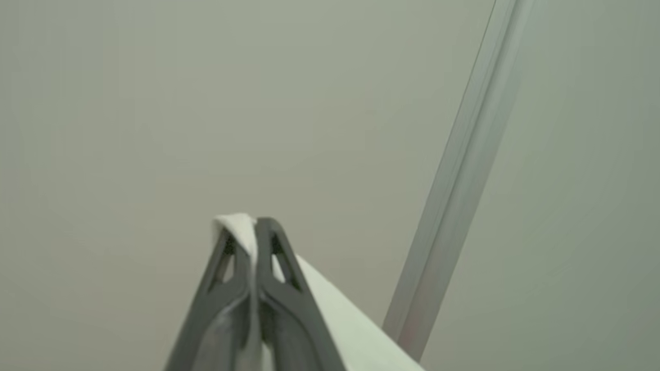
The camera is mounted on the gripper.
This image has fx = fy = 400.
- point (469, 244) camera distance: 502 mm.
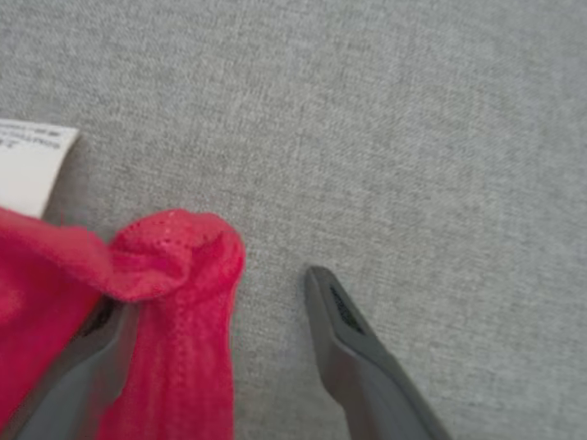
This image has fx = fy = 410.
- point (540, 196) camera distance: 122 mm.
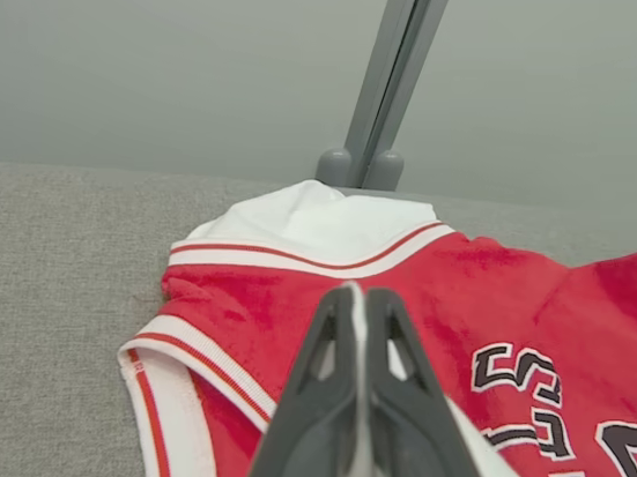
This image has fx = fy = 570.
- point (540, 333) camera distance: 284 mm.
